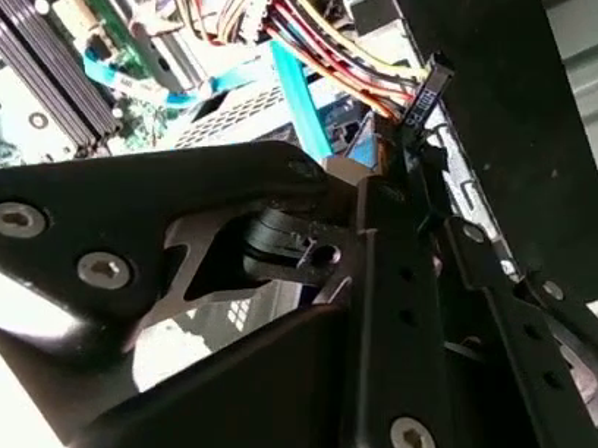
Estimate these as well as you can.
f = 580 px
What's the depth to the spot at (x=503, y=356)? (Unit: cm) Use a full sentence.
In camera coordinates, the spot at (x=503, y=356) has a depth of 8.6 cm.

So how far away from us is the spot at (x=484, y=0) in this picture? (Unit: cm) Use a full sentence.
The distance from the camera to the spot at (x=484, y=0) is 14.8 cm.

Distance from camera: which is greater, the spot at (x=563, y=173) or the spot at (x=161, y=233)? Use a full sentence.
Comparing the spot at (x=563, y=173) with the spot at (x=161, y=233), the object at greater depth is the spot at (x=563, y=173).

